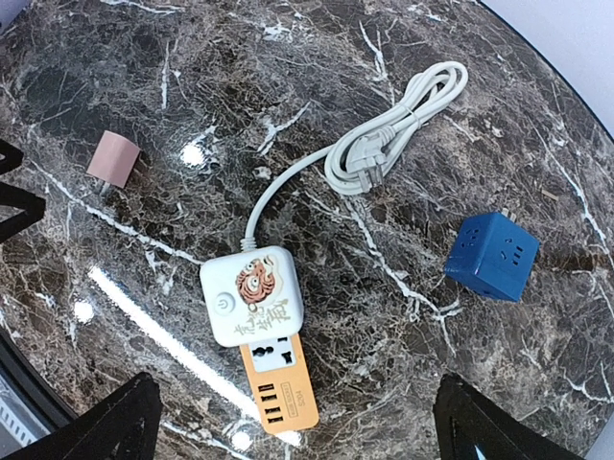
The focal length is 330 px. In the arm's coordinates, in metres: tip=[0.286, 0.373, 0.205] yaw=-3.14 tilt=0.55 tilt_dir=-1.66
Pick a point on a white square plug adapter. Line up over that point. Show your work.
White square plug adapter: at (250, 287)
Going straight down, the gripper lands at: (290, 333)
Offset right in the picture ≈ -0.024 m
Offset up in the picture ≈ 0.028 m
Picture right, in the arm's axes = (cos(yaw), sin(yaw)) = (cos(-3.14), sin(-3.14)) = (-1.000, -0.002)
Picture up, in the arm's axes = (-sin(yaw), cos(yaw)) = (0.002, -1.000)
Move = offset right * picture right + offset up * picture up = -0.024 * (-1.000, -0.002) + 0.028 * (0.002, -1.000) = (0.024, -0.028) m
Goal = tip + move = (0.286, 0.373) + (0.024, -0.028) = (0.310, 0.345) m
Length of the move = sqrt(0.024^2 + (-0.028)^2) = 0.037 m
Already lined up (within 0.02 m)? 0.037 >= 0.02, so no
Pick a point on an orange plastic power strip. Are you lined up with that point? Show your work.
Orange plastic power strip: at (284, 397)
Going straight down, the gripper lands at: (290, 333)
Offset right in the picture ≈ -0.004 m
Offset up in the picture ≈ -0.069 m
Picture right, in the arm's axes = (cos(yaw), sin(yaw)) = (cos(-3.14), sin(-3.14)) = (-1.000, -0.002)
Picture up, in the arm's axes = (-sin(yaw), cos(yaw)) = (0.002, -1.000)
Move = offset right * picture right + offset up * picture up = -0.004 * (-1.000, -0.002) + (-0.069) * (0.002, -1.000) = (0.004, 0.069) m
Goal = tip + move = (0.286, 0.373) + (0.004, 0.069) = (0.290, 0.442) m
Length of the move = sqrt(0.004^2 + 0.069^2) = 0.069 m
Lined up (within 0.02 m)? 0.069 >= 0.02, so no
